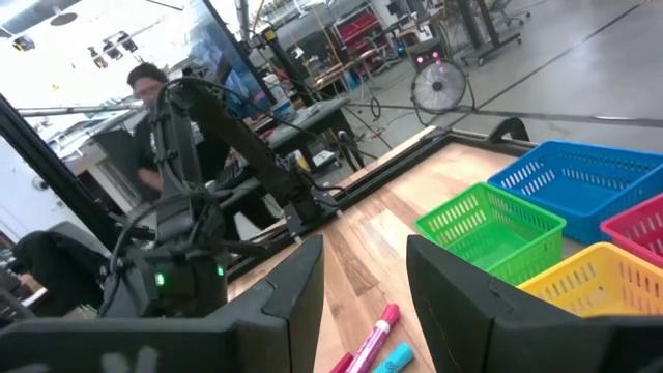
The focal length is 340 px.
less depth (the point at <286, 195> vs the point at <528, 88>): The point at <286, 195>
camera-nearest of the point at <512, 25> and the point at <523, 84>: The point at <523, 84>
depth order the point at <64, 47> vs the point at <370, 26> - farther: The point at <370, 26>
